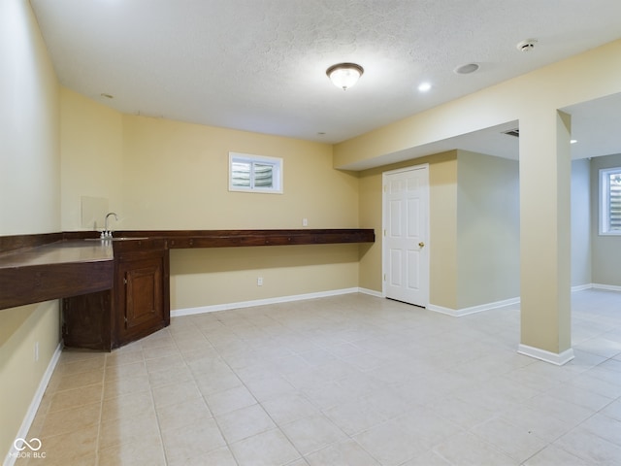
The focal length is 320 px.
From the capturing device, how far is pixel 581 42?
2418mm

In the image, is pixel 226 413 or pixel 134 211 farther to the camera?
pixel 134 211

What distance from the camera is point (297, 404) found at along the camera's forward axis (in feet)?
7.00

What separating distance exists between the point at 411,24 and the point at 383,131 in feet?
7.40

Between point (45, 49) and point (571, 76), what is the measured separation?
4.21 m

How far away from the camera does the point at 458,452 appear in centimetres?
166

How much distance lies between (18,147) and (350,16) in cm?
221

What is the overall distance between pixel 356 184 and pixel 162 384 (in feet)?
14.5

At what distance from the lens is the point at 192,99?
355cm

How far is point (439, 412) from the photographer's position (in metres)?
2.04

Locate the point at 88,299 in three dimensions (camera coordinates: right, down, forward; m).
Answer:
(-2.11, 0.63, 3.07)

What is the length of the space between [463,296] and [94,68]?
4779 millimetres

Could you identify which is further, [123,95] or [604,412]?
[123,95]

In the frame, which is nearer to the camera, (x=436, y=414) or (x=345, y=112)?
(x=436, y=414)

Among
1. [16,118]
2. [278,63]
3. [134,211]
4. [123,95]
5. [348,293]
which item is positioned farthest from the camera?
[348,293]

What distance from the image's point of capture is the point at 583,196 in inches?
239

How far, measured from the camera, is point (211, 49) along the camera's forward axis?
255cm

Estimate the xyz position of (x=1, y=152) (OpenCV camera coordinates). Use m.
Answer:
(-1.54, -0.40, 1.61)

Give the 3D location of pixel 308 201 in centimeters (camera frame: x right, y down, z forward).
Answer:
(-4, -52, 534)

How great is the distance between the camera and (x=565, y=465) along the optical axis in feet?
5.18

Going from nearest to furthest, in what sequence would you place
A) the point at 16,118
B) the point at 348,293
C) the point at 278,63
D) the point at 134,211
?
1. the point at 16,118
2. the point at 278,63
3. the point at 134,211
4. the point at 348,293

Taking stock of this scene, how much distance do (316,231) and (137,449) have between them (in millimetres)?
3817

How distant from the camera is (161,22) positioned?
2230mm
